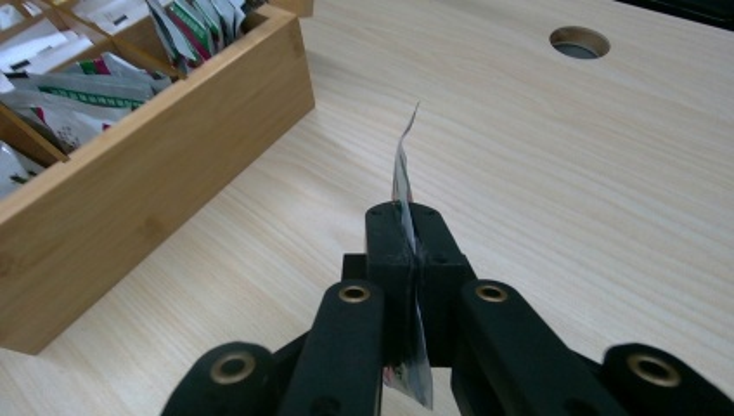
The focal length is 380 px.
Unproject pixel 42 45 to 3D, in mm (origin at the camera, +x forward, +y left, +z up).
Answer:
(249, 215, 107)

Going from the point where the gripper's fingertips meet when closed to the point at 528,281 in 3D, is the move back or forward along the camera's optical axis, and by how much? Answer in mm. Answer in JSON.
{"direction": "forward", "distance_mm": 97}

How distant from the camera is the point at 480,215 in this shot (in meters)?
0.235

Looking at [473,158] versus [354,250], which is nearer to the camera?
[354,250]

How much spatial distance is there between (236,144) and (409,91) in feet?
0.469

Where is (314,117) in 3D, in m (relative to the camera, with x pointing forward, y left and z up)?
(0.290, 0.040, 0.070)

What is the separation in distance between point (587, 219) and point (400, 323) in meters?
0.198

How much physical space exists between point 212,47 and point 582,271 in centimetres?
24.8

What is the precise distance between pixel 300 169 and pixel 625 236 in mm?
209

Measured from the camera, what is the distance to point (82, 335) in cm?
20.2

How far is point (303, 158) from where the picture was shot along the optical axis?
0.267m

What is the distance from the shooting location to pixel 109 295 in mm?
214

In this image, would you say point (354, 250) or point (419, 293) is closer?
point (419, 293)

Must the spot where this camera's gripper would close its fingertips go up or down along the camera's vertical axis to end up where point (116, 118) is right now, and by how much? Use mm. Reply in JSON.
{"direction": "up", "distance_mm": 52}

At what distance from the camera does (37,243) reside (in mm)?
171

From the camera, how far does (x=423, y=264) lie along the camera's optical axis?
0.078m

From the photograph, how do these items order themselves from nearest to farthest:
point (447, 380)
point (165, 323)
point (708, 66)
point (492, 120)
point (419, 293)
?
point (419, 293)
point (447, 380)
point (165, 323)
point (492, 120)
point (708, 66)

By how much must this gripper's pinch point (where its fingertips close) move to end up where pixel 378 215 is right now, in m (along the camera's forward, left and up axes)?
(-0.007, 0.005, 0.004)

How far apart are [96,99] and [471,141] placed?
0.763 feet

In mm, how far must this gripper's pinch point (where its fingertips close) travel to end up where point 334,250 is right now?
117

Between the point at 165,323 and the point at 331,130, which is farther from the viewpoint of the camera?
the point at 331,130

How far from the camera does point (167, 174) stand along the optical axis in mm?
211

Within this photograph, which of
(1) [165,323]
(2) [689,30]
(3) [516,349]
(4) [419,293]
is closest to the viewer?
(3) [516,349]

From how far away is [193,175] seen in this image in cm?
22.7

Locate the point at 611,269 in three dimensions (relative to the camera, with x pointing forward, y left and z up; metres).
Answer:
(0.211, -0.139, -0.035)

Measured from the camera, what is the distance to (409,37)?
1.132ft

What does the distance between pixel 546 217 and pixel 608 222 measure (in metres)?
0.037
